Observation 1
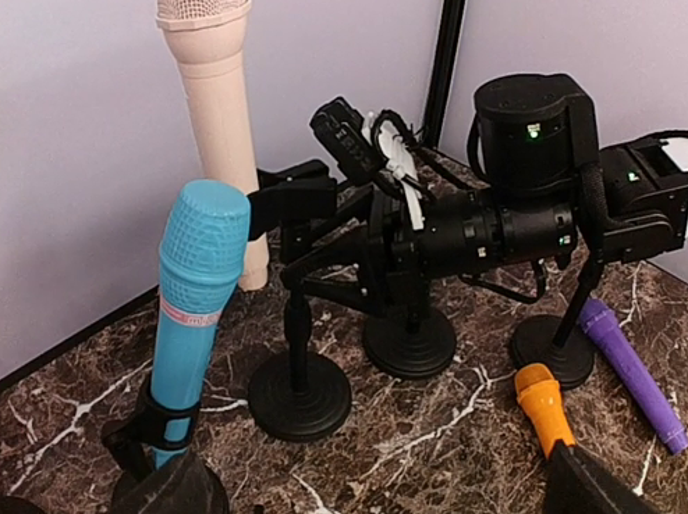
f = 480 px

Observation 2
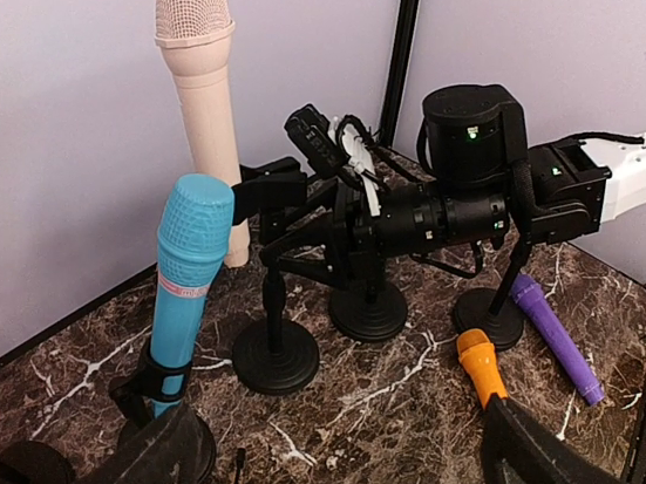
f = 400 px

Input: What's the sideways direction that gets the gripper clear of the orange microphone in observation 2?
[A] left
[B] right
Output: A
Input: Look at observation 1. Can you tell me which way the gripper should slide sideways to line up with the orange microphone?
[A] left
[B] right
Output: B
